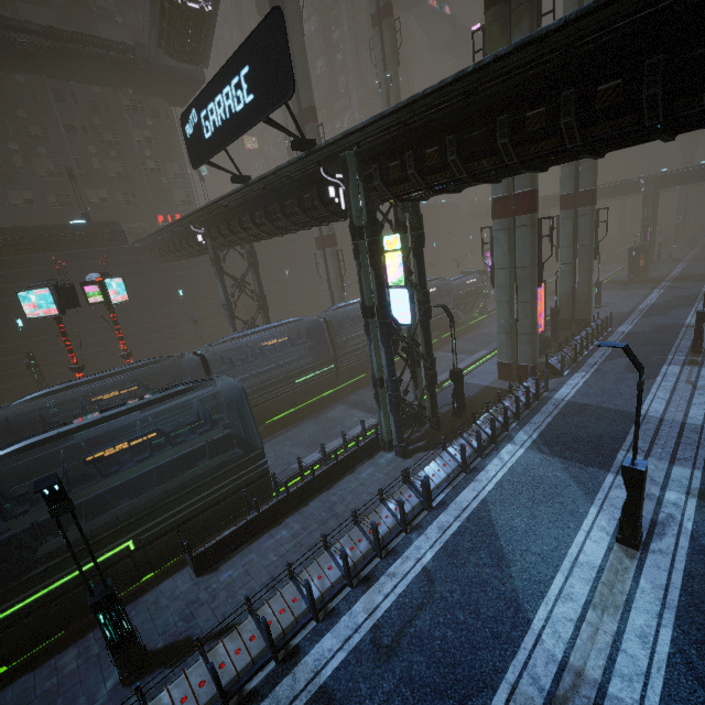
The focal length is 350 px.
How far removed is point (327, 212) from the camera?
13.6 m

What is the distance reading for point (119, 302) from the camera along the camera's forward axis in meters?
19.8

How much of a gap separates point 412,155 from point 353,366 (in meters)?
16.8

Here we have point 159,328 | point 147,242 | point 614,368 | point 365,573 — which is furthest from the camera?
point 159,328

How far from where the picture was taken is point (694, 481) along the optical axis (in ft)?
37.5

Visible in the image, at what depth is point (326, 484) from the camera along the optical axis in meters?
14.0

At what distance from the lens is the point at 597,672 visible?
23.2ft

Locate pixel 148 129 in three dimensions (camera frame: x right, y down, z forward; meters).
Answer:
(-22.34, -24.38, 38.53)

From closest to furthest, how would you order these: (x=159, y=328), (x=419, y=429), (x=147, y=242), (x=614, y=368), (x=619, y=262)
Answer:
(x=419, y=429)
(x=614, y=368)
(x=147, y=242)
(x=159, y=328)
(x=619, y=262)

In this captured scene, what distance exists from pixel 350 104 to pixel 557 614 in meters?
69.8

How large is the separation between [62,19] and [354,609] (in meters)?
54.1

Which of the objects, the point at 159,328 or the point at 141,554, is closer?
the point at 141,554

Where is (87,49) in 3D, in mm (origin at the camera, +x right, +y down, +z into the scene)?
(-20715, -23730, 27562)

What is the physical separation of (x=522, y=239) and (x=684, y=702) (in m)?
16.8

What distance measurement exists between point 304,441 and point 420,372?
7901 mm

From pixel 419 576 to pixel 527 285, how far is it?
14911 millimetres

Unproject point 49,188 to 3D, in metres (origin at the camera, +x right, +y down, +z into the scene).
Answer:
(-29.92, -16.13, 34.75)

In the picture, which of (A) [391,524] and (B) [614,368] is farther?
(B) [614,368]

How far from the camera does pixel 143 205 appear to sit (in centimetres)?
3984

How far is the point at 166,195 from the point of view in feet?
133

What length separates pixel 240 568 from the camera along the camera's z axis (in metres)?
10.9

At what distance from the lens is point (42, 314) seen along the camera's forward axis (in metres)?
17.8

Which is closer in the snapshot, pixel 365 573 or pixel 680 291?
pixel 365 573
